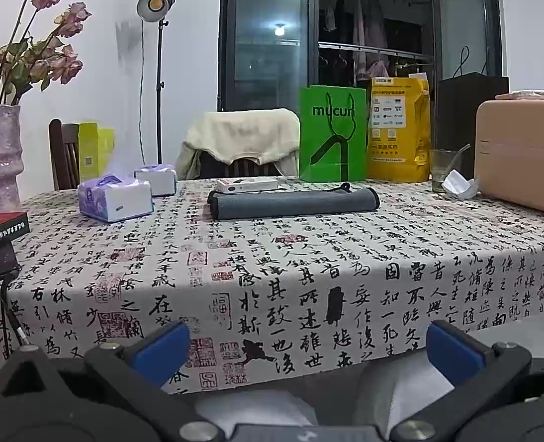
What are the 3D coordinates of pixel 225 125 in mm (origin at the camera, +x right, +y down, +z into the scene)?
(-232, -468, 1770)

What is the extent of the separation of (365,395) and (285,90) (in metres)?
2.361

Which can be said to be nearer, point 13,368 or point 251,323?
point 13,368

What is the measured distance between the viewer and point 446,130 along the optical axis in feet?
3.321

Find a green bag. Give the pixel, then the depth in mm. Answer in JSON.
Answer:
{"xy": [333, 139], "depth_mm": 997}

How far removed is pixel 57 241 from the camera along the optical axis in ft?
1.616

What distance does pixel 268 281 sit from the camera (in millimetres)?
365

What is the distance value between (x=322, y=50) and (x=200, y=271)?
320.1cm

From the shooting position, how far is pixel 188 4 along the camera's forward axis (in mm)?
2054

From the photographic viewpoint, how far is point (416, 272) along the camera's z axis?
0.392 metres

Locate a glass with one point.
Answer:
(445, 169)

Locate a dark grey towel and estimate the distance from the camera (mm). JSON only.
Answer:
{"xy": [294, 204], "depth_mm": 618}

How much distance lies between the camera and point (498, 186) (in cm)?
72.4

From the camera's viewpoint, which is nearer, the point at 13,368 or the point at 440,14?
the point at 13,368

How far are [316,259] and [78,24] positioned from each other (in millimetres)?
875

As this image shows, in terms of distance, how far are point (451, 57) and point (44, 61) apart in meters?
2.904

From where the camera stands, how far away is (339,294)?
379mm

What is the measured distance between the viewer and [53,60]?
0.617 metres

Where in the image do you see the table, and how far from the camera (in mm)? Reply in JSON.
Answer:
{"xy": [361, 269], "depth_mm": 383}

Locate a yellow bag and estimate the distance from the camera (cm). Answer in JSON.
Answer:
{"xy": [398, 130], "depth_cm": 99.5}

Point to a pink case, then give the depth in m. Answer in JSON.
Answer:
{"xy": [540, 157], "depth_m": 0.592}

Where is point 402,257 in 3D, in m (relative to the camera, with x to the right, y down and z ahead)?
(0.149, 0.041, 0.406)

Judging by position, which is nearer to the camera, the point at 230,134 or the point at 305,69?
the point at 230,134
